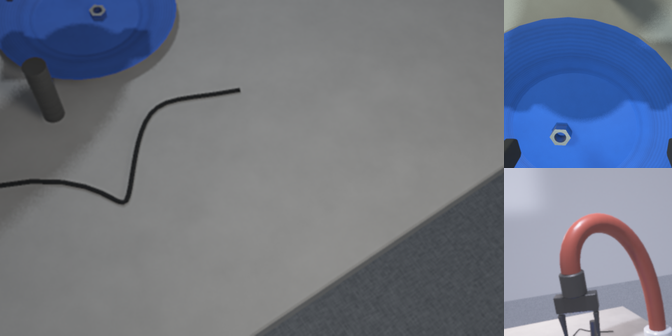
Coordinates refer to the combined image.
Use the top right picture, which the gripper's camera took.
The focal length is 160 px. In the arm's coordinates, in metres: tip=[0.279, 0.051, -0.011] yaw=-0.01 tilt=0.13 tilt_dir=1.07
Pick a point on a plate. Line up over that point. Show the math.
Plate: at (581, 93)
Spot straight below the gripper: (594, 105)
Gap right in the picture ~ -0.011 m
Gap up in the picture ~ 0.012 m
Picture right, in the arm's axes = (cos(yaw), sin(yaw)) = (cos(-0.01), sin(-0.01)) = (1.000, -0.010)
Picture up, in the arm's axes = (-sin(yaw), cos(yaw)) = (0.010, 1.000)
Move = gap right * picture right + gap up * picture up = -0.011 * (1.000, -0.010) + 0.012 * (0.010, 1.000) = (-0.011, 0.012) m
Target = tip + move = (0.279, 0.051) + (-0.011, 0.012) = (0.268, 0.063) m
Distance to move = sqrt((-0.011)**2 + 0.012**2) = 0.016 m
Already lined up (within 0.02 m)? 0.016 < 0.02, so yes
